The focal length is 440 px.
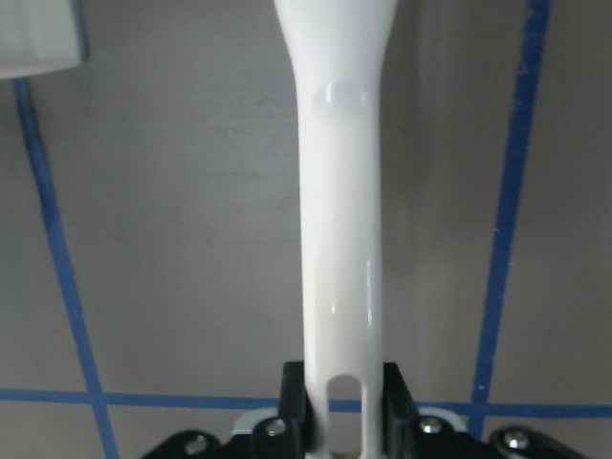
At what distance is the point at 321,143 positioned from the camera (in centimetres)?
12.7

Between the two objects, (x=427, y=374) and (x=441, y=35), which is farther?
(x=427, y=374)

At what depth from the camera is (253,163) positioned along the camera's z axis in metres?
0.222

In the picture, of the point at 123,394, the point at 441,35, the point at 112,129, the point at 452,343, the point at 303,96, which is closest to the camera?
the point at 303,96

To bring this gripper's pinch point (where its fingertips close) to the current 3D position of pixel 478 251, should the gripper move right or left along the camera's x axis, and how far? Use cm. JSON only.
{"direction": "right", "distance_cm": 7.6}

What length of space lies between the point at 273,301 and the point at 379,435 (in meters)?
0.124

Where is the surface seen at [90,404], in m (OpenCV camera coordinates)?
(-0.146, 0.118, 0.290)

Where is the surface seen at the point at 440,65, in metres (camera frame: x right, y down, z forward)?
(0.057, -0.072, 0.197)

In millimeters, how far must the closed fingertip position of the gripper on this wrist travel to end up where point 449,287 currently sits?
105

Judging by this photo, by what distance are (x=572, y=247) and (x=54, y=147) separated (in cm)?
27.0

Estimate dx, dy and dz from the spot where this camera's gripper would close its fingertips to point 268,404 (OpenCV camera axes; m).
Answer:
(-0.038, 0.052, 0.120)

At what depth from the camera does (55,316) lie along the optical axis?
0.267 metres

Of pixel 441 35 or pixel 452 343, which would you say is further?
pixel 452 343

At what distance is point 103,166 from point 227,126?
0.070 m

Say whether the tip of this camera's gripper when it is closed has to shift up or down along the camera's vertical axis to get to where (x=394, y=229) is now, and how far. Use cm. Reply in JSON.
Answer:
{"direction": "up", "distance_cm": 5.8}

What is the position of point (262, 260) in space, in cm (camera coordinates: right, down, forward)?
(-2.7, 1.9, 24.1)

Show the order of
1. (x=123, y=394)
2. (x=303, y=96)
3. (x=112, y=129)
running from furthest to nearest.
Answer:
(x=123, y=394), (x=112, y=129), (x=303, y=96)

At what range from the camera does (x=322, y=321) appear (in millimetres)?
131

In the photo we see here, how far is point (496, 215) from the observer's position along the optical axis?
0.726 feet

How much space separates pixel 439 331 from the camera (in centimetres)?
24.9

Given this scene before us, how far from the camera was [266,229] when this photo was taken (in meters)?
0.235

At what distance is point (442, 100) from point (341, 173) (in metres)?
0.101

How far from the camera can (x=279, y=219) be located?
0.232m

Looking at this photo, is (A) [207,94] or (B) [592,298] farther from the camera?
(B) [592,298]

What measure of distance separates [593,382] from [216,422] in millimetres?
230

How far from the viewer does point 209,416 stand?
287mm

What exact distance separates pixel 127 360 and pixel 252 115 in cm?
17.3
